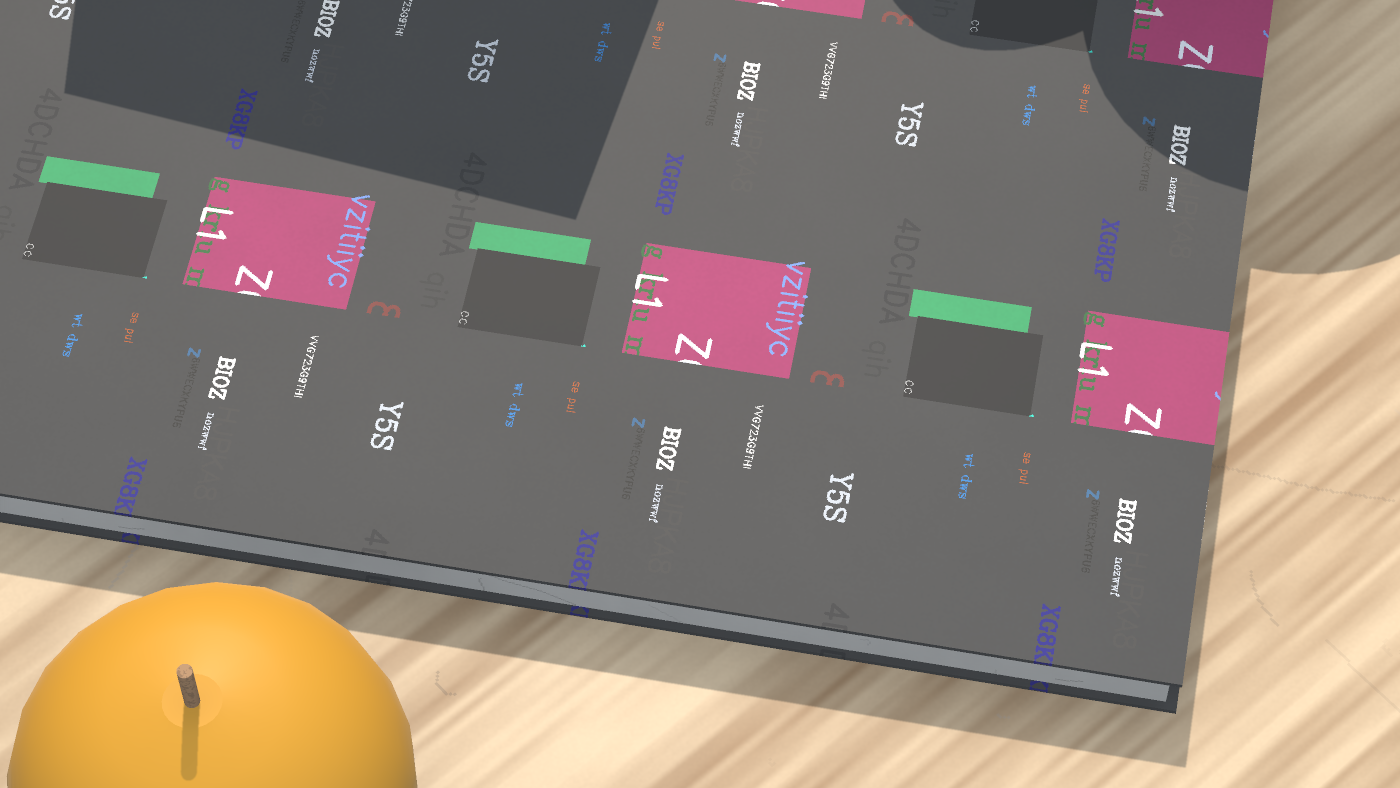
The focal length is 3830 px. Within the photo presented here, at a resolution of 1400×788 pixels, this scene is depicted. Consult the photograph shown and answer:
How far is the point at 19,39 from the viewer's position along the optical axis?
718 millimetres

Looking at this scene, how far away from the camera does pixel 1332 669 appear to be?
0.662m

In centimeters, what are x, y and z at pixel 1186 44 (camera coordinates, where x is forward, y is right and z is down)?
(71.7, 9.1, -6.6)

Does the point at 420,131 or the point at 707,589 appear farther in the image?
the point at 420,131

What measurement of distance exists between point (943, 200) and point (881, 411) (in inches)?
1.83

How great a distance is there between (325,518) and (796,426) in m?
0.084

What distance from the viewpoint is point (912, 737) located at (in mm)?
655

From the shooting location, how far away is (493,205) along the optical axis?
69.9cm

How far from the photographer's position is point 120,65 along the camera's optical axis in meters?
0.715

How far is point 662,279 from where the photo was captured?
69.0cm

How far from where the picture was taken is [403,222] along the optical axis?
697 millimetres

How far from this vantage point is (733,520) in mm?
665

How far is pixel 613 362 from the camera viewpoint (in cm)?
68.1

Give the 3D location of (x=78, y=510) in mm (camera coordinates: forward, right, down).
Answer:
(671, -109, 20)

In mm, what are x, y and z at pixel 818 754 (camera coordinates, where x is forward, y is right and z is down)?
(654, 20, 62)

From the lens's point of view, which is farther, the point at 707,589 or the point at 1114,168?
the point at 1114,168

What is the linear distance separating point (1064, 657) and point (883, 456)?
0.163ft

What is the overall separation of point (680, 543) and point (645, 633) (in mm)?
17

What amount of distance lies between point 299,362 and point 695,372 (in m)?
0.071

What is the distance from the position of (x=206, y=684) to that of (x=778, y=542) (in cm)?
11.5
